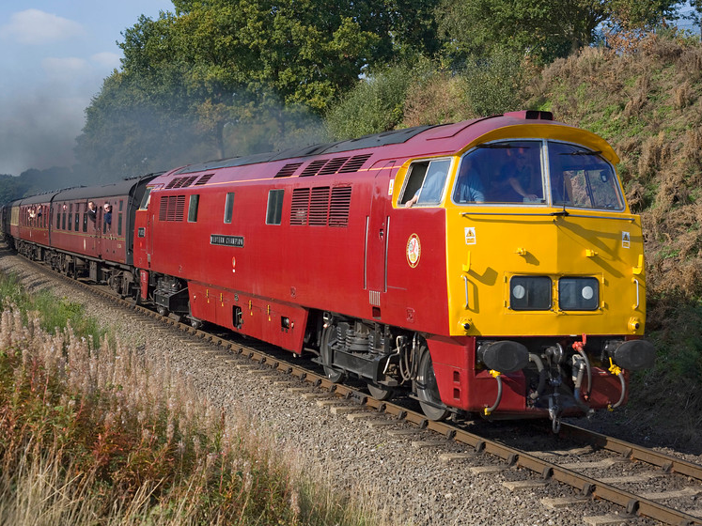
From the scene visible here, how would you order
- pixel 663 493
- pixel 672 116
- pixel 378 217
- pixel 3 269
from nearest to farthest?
pixel 663 493, pixel 378 217, pixel 672 116, pixel 3 269

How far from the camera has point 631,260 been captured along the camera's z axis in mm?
7993

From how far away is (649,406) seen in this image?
9.93 meters

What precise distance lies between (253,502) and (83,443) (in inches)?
53.5

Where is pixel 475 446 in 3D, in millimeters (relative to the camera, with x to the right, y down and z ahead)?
(1371, 2032, 8018)

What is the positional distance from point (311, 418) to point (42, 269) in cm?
2675

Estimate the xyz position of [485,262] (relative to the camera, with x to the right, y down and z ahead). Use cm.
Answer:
(137, 0, 738)

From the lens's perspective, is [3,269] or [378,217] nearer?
[378,217]

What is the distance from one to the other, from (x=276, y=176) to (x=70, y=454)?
7.10 meters

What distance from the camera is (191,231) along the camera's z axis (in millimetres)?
15302

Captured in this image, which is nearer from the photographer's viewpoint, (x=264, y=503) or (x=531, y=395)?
(x=264, y=503)

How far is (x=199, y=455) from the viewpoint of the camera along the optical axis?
5589 mm

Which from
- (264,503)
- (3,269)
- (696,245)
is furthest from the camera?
(3,269)

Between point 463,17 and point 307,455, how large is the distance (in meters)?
32.5

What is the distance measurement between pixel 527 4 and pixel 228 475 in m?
26.7

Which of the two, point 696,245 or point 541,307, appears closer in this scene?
point 541,307

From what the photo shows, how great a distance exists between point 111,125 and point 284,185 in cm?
5031

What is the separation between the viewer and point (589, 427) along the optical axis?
923cm

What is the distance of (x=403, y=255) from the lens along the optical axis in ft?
27.0

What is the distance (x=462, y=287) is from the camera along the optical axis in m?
7.34

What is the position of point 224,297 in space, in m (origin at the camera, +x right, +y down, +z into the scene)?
(-2.48, 0.67, 14.07)

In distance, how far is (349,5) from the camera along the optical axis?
143 ft

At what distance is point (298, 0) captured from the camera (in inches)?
1563
